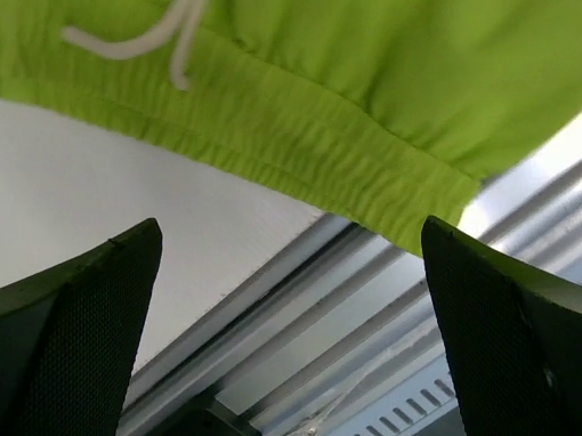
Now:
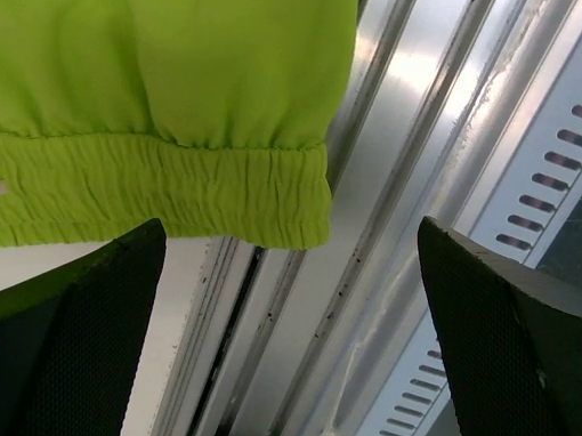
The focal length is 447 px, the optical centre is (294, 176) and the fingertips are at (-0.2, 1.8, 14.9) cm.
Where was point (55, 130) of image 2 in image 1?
[282, 61]
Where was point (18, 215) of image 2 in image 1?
[179, 116]
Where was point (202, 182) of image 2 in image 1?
[381, 166]
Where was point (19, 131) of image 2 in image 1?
[248, 45]
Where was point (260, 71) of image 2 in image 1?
[486, 103]
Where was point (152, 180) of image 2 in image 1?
[331, 144]
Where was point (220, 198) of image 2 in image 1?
[386, 187]
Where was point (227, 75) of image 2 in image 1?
[471, 94]
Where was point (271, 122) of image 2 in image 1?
[465, 146]
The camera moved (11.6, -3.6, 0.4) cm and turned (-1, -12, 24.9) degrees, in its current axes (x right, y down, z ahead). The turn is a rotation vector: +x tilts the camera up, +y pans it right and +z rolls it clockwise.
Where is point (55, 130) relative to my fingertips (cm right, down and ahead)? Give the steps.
Match in image 1: (282, 61)
Lens distortion: small
With the camera's turn undone = (282, 61) rotated by (1, 12, -24.9) degrees = (324, 48)
Shift in x = 324 - 55 = 269 px
Pixels from centre = 324 - 294 = 30 px
Depth = (focal length * move right - pixels from centre * move ahead) / shift = (447 * 11.6 - 30 * 0.4) / 269 = (5185.2 - 12) / 269 = 5173.2 / 269 = 19.2 cm
Right of the camera = (x - centre x) * depth / focal length = (55 - 294) * 19.2 / 447 = -10.3 cm
Down from the camera = (y - centre y) * depth / focal length = (130 - 176) * 19.2 / 447 = -2.0 cm
Offset = (right, down, depth) - fingertips = (-10.3, -2.0, 19.2) - (-0.2, 1.8, 14.9) = (-10.1, -3.8, 4.3) cm
Between the fingers? no
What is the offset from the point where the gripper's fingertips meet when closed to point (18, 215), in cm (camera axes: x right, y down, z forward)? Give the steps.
Match in image 1: (179, 116)
Lens distortion: small
With the camera's turn undone = (179, 116) rotated by (1, 12, -24.9) degrees = (257, 143)
Shift in x = 257 - 18 = 239 px
Pixels from centre = 257 - 294 = -37 px
Depth = (focal length * move right - pixels from centre * move ahead) / shift = (447 * 11.6 - (-37) * 0.4) / 239 = (5185.2 - (-14.8)) / 239 = 5200 / 239 = 21.8 cm
Right of the camera = (x - centre x) * depth / focal length = (18 - 294) * 21.8 / 447 = -13.5 cm
Down from the camera = (y - centre y) * depth / focal length = (215 - 176) * 21.8 / 447 = 1.9 cm
Offset = (right, down, depth) - fingertips = (-13.5, 1.9, 21.8) - (-0.2, 1.8, 14.9) = (-13.3, 0.1, 6.9) cm
Between the fingers? no
